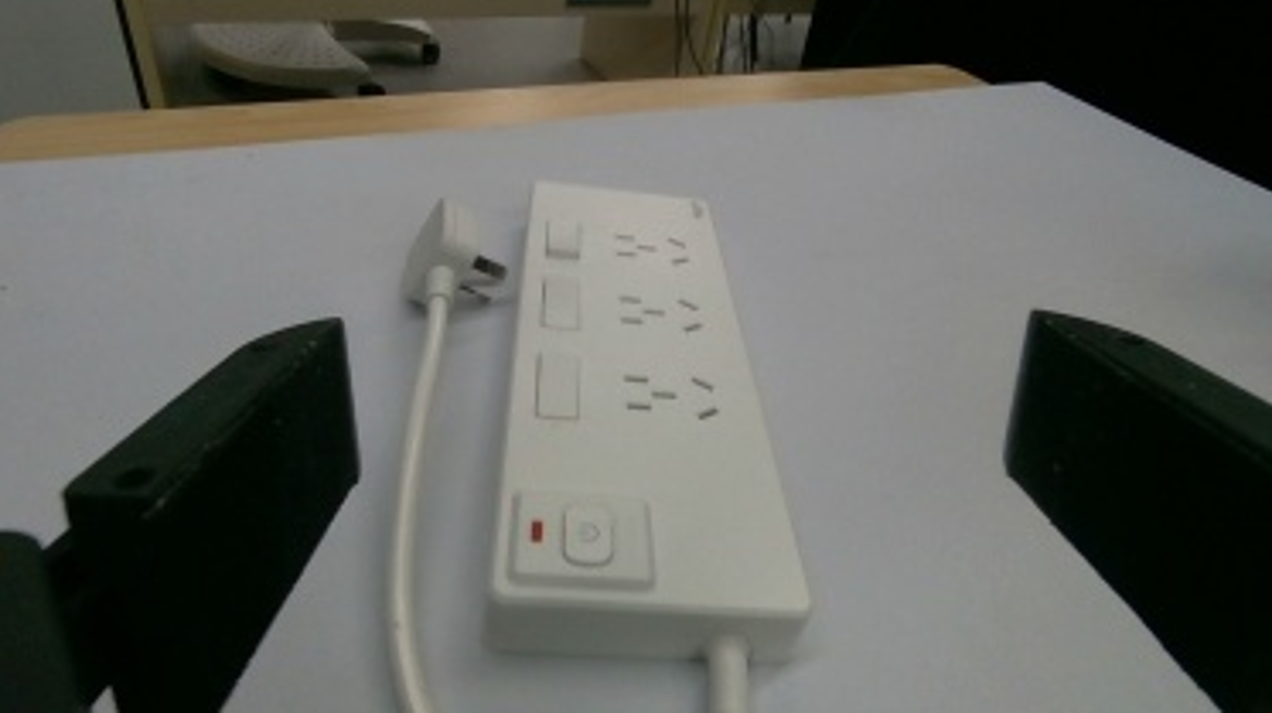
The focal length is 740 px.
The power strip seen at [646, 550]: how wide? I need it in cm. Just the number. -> 8.4
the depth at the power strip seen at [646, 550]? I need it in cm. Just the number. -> 19.9
